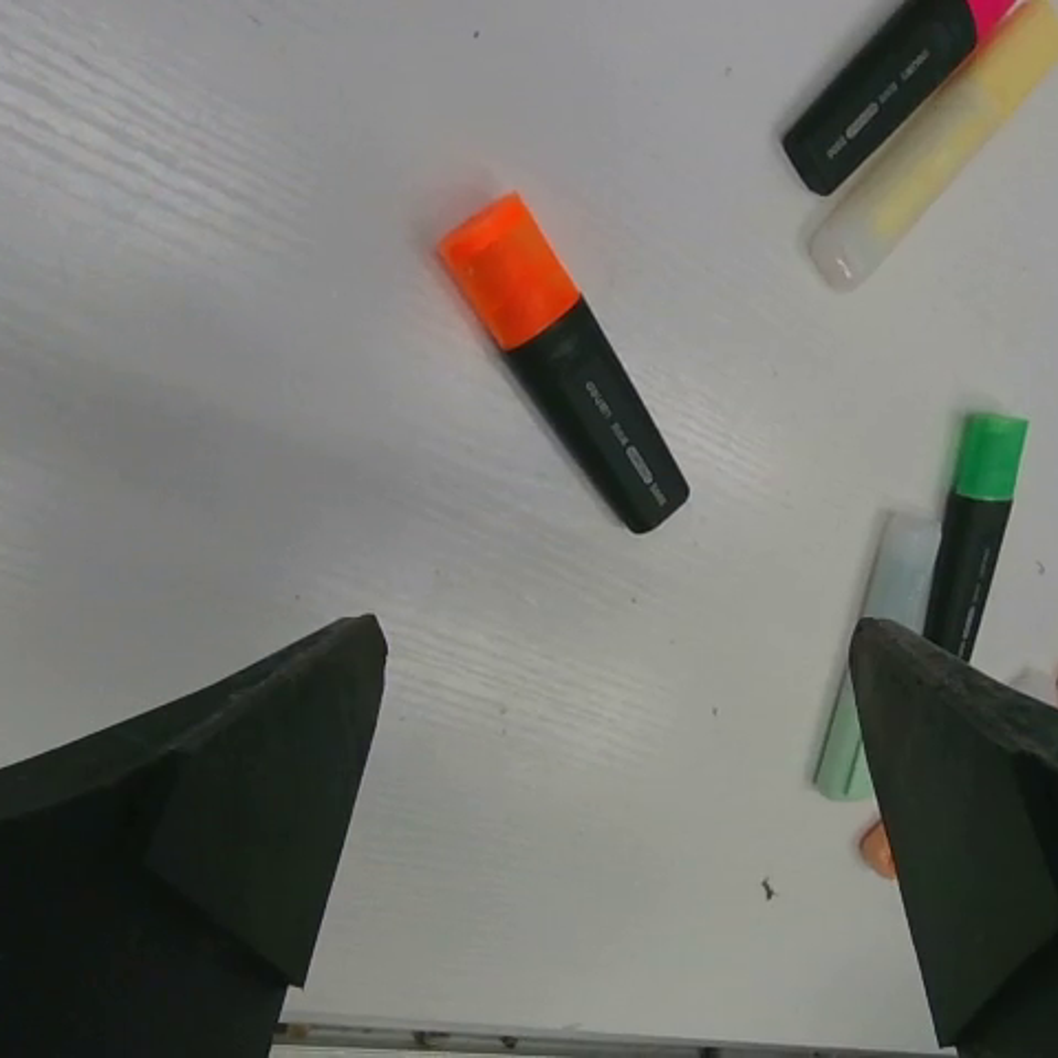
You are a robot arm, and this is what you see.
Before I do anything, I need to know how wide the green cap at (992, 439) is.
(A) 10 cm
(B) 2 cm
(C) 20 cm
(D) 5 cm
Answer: (B) 2 cm
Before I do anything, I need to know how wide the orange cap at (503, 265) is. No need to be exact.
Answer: 3 cm
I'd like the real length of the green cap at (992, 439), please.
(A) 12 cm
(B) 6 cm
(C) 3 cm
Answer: (C) 3 cm
